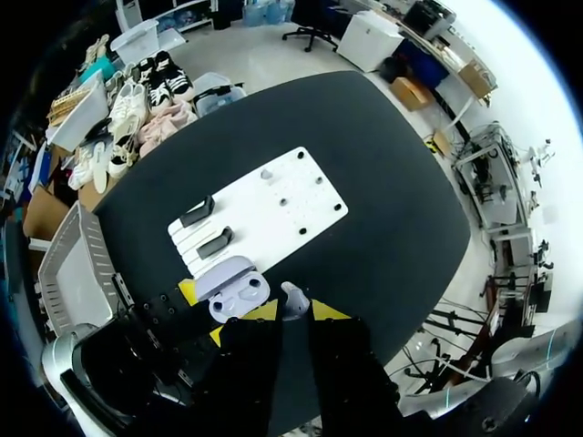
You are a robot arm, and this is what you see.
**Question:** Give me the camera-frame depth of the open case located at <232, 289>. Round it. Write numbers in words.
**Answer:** thirteen centimetres

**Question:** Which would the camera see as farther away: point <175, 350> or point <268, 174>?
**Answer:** point <268, 174>

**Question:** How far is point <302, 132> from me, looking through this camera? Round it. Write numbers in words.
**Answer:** thirty-seven centimetres

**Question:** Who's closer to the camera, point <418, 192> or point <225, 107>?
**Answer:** point <225, 107>

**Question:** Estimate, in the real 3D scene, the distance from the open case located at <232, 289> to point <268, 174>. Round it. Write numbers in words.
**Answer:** twenty-two centimetres

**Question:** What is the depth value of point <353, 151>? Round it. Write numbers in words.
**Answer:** thirty-nine centimetres

